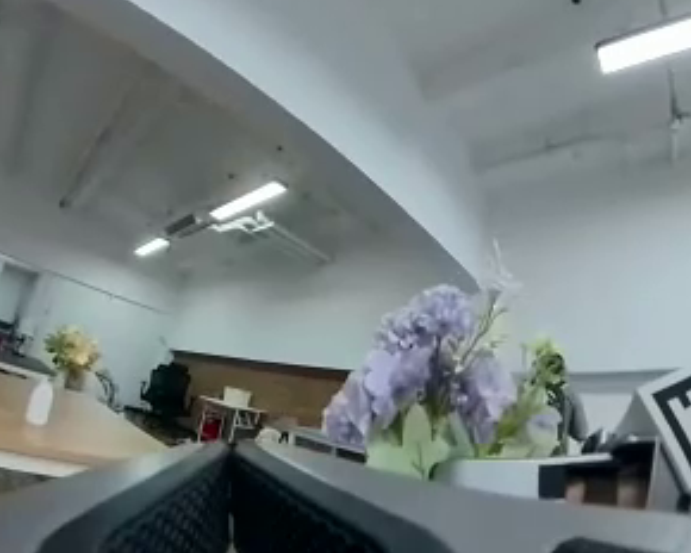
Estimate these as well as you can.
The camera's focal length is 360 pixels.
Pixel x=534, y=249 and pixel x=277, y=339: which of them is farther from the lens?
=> Pixel x=277, y=339.
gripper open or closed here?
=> Looks closed
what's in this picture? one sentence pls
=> A tilted view of a white-walled office with ceiling lights, purple flowers close to the camera, and desks and a dark chair further back.
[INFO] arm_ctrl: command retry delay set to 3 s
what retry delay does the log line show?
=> The log shows a retry delay of 3 s.
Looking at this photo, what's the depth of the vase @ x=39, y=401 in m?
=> 0.71 meters.
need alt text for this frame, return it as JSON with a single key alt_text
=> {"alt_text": "Wrist camera view of an office with flowers, desks and bright ceiling lights"}
